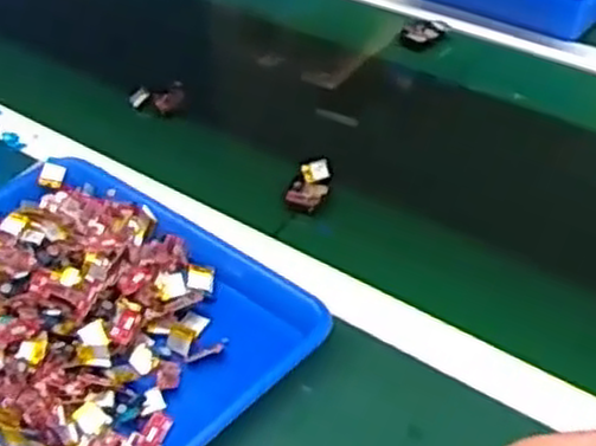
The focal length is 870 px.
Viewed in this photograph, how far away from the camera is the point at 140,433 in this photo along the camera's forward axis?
57.3 cm

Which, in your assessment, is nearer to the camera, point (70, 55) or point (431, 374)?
point (431, 374)

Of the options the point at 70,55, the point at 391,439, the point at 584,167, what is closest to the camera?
the point at 391,439

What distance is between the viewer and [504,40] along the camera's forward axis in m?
0.955

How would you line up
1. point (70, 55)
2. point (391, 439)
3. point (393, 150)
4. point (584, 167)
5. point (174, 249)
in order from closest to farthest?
point (391, 439), point (174, 249), point (584, 167), point (393, 150), point (70, 55)

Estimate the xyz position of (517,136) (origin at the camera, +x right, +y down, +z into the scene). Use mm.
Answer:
(315, -124, 1271)

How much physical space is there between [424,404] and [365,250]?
0.220 meters

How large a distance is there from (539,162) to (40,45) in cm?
116.2

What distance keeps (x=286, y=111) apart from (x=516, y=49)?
0.610m

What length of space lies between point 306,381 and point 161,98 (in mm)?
384

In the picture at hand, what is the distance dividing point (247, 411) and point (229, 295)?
0.356 ft

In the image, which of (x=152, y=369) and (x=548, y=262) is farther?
(x=548, y=262)

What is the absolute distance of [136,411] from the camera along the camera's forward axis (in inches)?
23.03

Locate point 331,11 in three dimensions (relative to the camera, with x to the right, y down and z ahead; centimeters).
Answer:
(4.6, -29.1, 122.5)

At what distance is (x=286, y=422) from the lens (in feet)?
1.914

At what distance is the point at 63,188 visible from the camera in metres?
0.751

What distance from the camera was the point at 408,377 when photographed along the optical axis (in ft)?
1.945

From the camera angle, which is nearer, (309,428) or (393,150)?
(309,428)

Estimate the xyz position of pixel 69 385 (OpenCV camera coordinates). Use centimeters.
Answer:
(-15.7, 11.2, 59.4)

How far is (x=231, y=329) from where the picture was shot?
64.4 centimetres

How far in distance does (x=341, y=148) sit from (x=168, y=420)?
0.944m

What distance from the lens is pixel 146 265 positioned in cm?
65.6

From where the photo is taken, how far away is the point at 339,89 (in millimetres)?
1369
